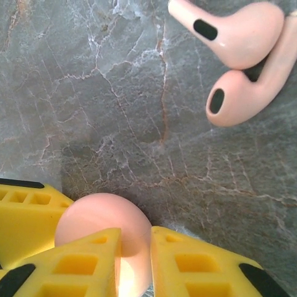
What's the distance from my viewpoint to the case located at (97, 216)? Give it in centimeters. Round it.

10

What depth would a depth sensor at the camera report for pixel (247, 207)? Give it in centimeters. Round it.

8

Guess how far pixel (27, 43) is from the lens. Give it in centimeters. Round it.

12

Pixel (2, 33) and pixel (189, 203): which of them is farther from the lens?

pixel (2, 33)

